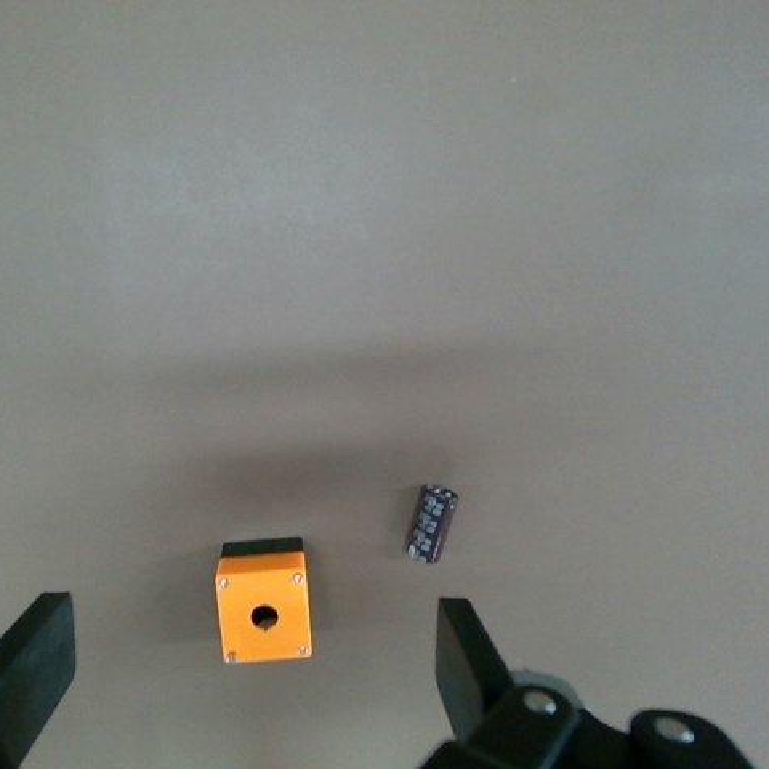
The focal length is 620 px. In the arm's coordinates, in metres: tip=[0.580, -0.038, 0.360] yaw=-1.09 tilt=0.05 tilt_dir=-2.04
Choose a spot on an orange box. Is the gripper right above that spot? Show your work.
Orange box: at (260, 575)
Spot straight below the gripper: (273, 391)
Error right in the picture ~ -0.012 m
Error up in the picture ~ -0.140 m
Picture right, in the arm's axes = (cos(yaw), sin(yaw)) = (cos(-1.09), sin(-1.09)) = (0.462, -0.887)
Picture up, in the arm's axes = (-sin(yaw), cos(yaw)) = (0.887, 0.462)
Move = error right * picture right + error up * picture up = -0.012 * (0.462, -0.887) + (-0.140) * (0.887, 0.462) = (-0.130, -0.054) m
Goal = tip + move = (0.580, -0.038) + (-0.130, -0.054) = (0.450, -0.092) m
Length of the move = sqrt((-0.130)**2 + (-0.054)**2) = 0.141 m
Lined up (within 0.02 m)? 0.141 >= 0.02, so no
